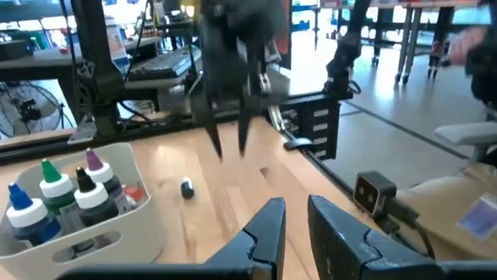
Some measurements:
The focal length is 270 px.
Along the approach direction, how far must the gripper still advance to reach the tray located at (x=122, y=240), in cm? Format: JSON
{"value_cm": 13.6}
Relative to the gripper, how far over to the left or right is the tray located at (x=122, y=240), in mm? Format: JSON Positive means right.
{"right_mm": -160}
